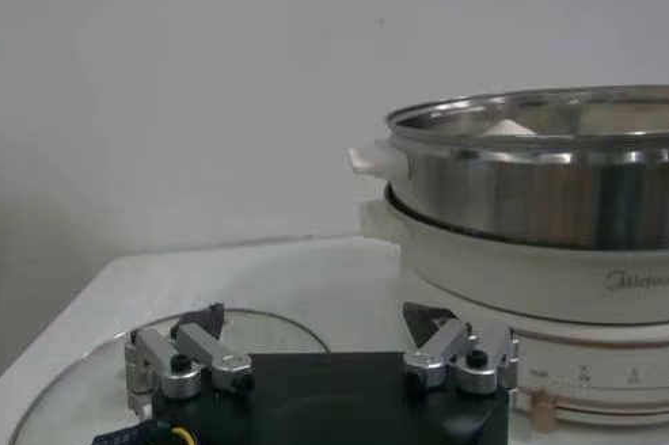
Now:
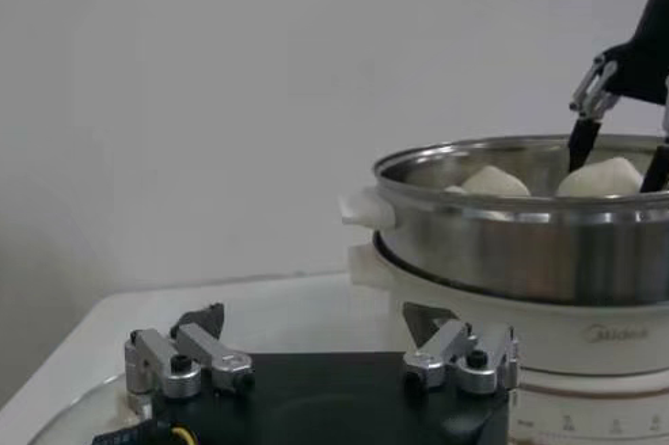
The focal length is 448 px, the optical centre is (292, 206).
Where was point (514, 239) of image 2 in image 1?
[534, 181]
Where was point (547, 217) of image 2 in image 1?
[568, 158]
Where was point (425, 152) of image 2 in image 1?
[440, 107]
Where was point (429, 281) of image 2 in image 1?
[443, 230]
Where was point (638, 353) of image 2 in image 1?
[660, 301]
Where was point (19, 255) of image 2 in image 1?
[28, 217]
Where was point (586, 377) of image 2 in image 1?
[605, 326]
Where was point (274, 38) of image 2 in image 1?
out of view
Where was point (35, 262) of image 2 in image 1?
[44, 224]
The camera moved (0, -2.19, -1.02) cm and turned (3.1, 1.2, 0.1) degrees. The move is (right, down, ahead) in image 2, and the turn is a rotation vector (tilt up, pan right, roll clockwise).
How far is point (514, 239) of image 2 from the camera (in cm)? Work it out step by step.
Same point in image 1: (534, 181)
Lens distortion: small
Corrected for the turn = (534, 181) rotated by (-3.1, -1.2, -0.1) degrees = (522, 205)
Parallax in y = 205 - 239 = -34 px
Pixels from centre = 205 - 206 = -1 px
Depth = (focal length × move down - pixels from centre × move ahead) / parallax = (448 × (-2.19) - (-1) × (-1.02)) / (-34) = (-981.12 - 1.02) / (-34) = -982.14 / (-34) = 28.9 cm
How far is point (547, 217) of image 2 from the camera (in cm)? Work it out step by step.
Same point in image 1: (568, 158)
Lens distortion: small
Corrected for the turn = (568, 158) rotated by (-3.1, -1.2, -0.1) degrees = (554, 182)
Parallax in y = 182 - 217 = -35 px
Pixels from centre = 182 - 206 = -24 px
Depth = (focal length × move down - pixels from centre × move ahead) / parallax = (448 × (-2.19) - (-24) × (-1.02)) / (-35) = (-981.12 - 24.48) / (-35) = -1005.6 / (-35) = 28.7 cm
